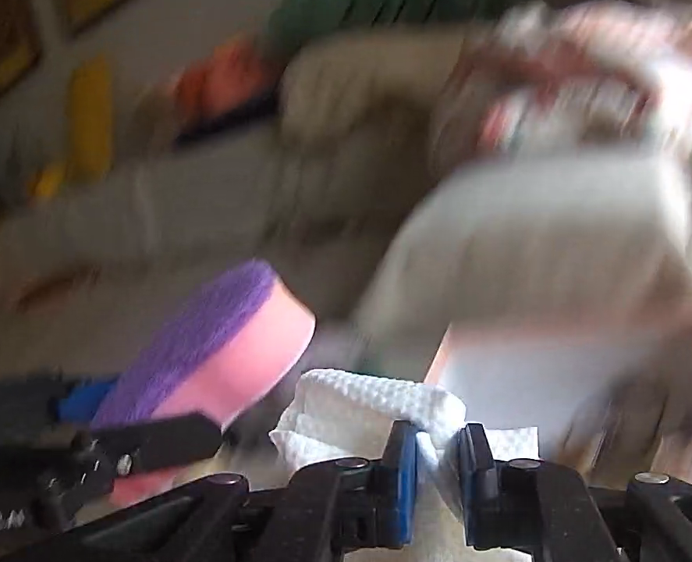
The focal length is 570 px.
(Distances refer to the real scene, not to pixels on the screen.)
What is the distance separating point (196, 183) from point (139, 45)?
58.0cm

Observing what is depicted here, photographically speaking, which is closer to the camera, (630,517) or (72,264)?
(630,517)

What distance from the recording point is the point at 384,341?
1.834ft

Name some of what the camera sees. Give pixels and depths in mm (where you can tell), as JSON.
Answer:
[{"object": "white paper towel", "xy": [364, 412]}, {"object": "beige sofa", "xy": [177, 232], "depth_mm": 1511}, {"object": "patterned red-and-white cloth", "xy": [645, 84], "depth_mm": 491}]

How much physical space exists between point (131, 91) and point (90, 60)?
0.243m

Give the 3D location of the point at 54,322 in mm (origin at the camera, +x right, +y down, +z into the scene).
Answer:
(-786, 104, 1417)

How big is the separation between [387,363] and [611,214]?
0.803 feet

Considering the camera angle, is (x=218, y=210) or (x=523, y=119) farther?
(x=218, y=210)

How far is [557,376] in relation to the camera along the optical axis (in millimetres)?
415

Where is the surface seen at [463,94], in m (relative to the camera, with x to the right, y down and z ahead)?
(0.149, -0.245, 0.725)

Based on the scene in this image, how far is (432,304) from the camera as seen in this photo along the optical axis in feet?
1.714

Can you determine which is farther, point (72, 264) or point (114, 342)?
point (72, 264)

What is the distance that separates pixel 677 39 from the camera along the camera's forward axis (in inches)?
21.21

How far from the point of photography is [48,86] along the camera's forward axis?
189.4cm

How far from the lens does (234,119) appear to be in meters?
1.306

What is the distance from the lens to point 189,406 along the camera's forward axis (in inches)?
8.32

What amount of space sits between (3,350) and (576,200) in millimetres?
1499

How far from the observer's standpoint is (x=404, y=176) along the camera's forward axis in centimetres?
112.9
